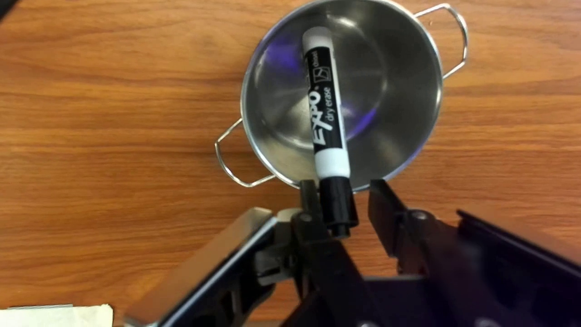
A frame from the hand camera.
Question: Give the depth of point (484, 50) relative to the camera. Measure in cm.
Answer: 21.2

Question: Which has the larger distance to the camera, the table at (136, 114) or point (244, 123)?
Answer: table at (136, 114)

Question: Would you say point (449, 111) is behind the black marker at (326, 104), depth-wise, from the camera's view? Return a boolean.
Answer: true

